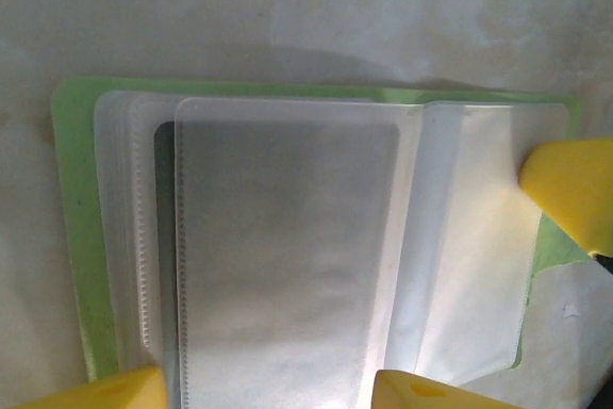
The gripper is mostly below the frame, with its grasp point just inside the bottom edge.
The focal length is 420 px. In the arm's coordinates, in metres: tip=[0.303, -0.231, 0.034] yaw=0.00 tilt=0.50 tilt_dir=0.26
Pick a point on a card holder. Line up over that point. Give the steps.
Card holder: pixel (76, 245)
Spot straight below the gripper: (250, 365)
Offset right in the image ≈ -0.034 m
Offset up in the image ≈ 0.033 m
Image right, in the arm's axes = (cos(yaw), sin(yaw)) = (cos(0.00), sin(0.00)) = (1.000, 0.000)
Image up, in the arm's axes = (-sin(yaw), cos(yaw)) = (0.000, 1.000)
Move = offset right × image right + offset up × image up = -0.034 × (1.000, 0.000) + 0.033 × (0.000, 1.000) = (-0.034, 0.033) m
New position = tip + move = (0.303, -0.231) + (-0.034, 0.033) = (0.269, -0.198) m
Length of the move = √((-0.034)² + 0.033²) = 0.047 m
Already lined up (within 0.02 m)? 0.047 ≥ 0.02, so no
